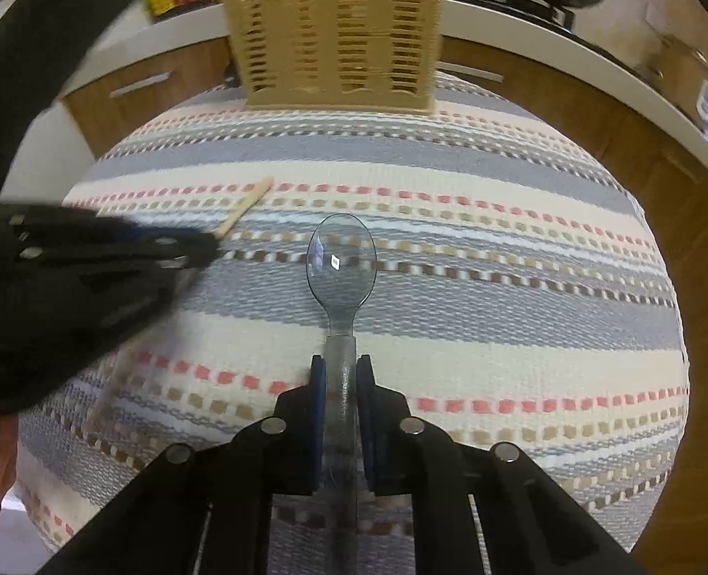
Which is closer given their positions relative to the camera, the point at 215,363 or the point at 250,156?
the point at 215,363

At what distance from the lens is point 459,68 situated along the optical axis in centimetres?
30.6

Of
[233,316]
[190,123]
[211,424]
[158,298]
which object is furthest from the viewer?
[190,123]

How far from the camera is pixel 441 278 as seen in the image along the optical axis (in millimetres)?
156

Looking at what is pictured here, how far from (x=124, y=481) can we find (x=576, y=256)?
29.2cm

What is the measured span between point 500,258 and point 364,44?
0.19 meters

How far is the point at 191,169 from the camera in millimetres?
210

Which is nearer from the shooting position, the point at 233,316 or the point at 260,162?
the point at 233,316

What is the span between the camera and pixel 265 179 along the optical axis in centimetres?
19.7

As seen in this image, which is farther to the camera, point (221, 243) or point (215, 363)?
point (221, 243)

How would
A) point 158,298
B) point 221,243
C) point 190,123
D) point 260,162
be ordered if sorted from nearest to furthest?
point 158,298
point 221,243
point 260,162
point 190,123

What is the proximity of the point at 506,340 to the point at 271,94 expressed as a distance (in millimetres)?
276

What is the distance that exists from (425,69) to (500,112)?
10.5 cm

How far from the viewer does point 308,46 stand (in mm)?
195

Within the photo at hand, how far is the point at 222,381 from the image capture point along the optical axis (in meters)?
0.13

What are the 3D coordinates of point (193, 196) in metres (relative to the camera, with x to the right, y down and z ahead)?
(-0.114, -0.065, 0.192)

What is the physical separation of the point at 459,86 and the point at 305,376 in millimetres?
341

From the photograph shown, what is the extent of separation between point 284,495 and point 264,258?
0.392 ft

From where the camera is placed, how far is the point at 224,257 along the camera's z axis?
0.538 ft

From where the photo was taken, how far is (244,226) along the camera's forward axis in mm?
175

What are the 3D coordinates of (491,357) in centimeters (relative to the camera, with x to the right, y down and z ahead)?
(6.5, 3.3, 13.3)

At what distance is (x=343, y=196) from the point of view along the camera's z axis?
18.6 cm

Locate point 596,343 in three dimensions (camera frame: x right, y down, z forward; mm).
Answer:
(140, 31, 134)
